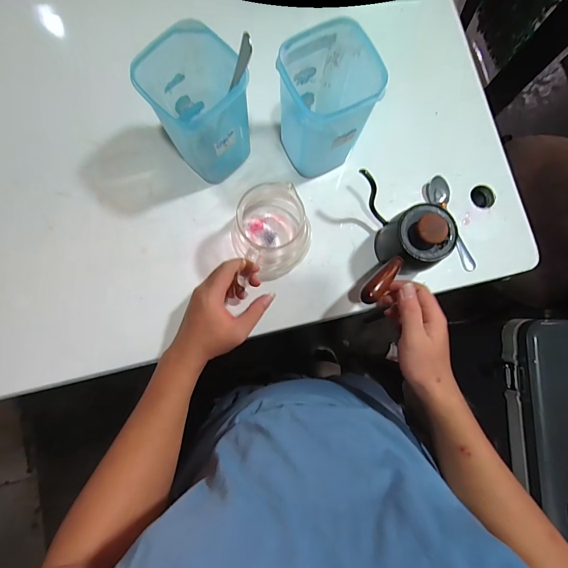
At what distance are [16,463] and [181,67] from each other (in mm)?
1648

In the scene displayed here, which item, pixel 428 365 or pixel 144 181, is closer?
pixel 428 365

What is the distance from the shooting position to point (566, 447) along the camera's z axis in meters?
0.537

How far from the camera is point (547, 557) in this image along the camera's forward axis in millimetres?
291

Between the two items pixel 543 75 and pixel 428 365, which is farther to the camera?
pixel 543 75

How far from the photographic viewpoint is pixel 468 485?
1.059 ft

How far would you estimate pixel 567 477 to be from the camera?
532 mm

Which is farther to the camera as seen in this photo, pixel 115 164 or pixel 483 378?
pixel 483 378

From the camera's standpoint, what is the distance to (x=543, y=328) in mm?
564

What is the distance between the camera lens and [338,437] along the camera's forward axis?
314 mm

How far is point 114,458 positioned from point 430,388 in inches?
12.98

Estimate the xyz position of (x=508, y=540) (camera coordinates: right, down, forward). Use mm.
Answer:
(201, 230, 298)

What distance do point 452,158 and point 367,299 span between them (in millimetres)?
282

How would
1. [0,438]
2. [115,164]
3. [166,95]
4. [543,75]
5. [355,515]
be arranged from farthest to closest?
[543,75] > [0,438] > [115,164] > [166,95] > [355,515]

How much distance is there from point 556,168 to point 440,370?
0.606m

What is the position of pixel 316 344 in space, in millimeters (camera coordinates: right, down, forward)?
(131, 248, 1356)

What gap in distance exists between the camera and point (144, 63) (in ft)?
1.118

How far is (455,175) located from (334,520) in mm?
466

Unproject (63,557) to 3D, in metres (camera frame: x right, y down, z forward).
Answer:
(-0.189, 0.235, 0.286)

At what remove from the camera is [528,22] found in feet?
3.036

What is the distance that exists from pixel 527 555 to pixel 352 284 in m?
0.313

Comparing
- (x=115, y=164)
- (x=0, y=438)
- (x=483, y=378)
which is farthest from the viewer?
(x=0, y=438)

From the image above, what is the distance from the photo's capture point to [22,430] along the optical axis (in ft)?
4.272
